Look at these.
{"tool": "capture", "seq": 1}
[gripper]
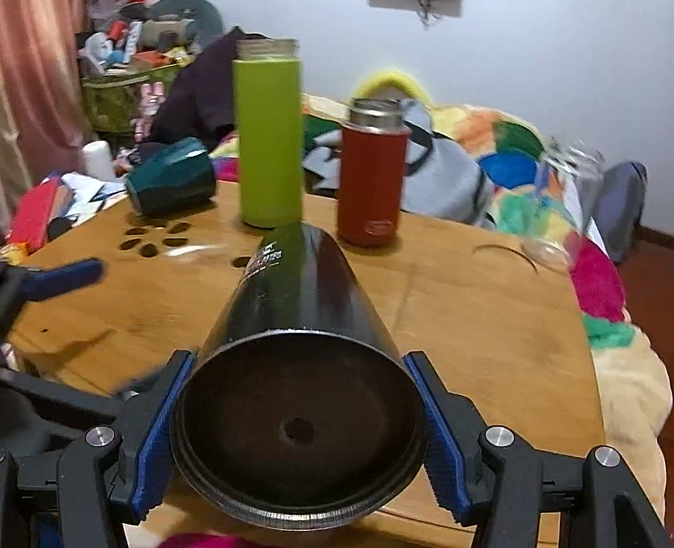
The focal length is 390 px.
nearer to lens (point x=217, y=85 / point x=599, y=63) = point x=217, y=85
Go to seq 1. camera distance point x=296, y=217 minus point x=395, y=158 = 69 mm
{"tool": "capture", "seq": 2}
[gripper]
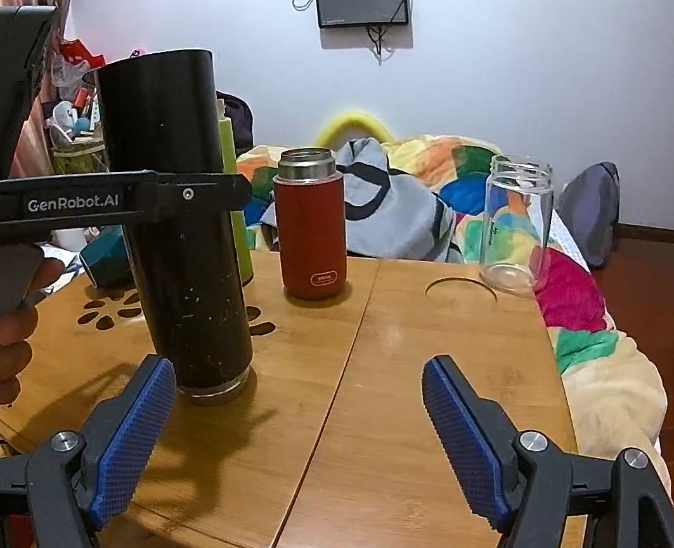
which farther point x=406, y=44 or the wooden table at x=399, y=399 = point x=406, y=44
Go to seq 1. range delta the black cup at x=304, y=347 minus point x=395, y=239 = -289 mm
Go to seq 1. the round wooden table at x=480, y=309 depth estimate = 296 mm
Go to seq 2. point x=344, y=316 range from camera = 332 mm
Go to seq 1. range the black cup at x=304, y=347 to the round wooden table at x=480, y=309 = 239 mm
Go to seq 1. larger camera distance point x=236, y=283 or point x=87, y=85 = point x=87, y=85
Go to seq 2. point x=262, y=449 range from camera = 207 mm
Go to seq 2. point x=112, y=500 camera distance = 64 mm
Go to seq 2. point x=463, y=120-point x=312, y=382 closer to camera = point x=312, y=382
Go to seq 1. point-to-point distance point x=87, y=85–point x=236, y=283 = 2005 mm
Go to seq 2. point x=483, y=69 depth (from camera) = 1505 mm
